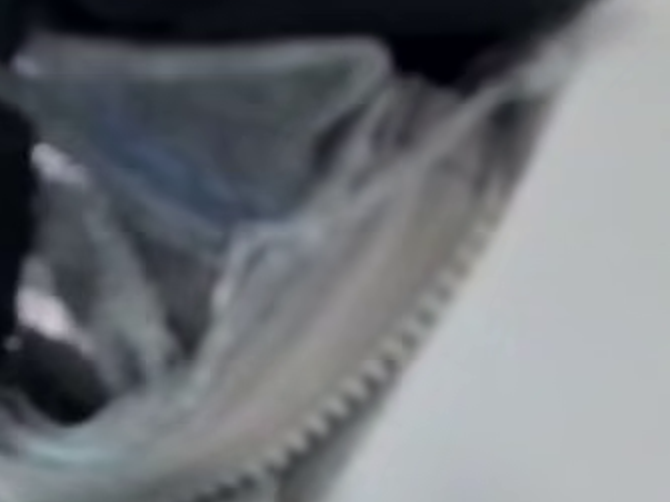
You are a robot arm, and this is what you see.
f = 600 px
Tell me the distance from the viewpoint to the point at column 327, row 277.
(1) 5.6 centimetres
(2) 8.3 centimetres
(2)

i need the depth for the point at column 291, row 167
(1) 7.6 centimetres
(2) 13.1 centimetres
(1)

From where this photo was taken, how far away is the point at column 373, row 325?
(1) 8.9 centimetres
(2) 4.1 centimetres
(1)

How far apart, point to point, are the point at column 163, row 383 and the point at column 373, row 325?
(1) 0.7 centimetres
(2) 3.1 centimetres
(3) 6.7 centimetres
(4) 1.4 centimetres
(2)

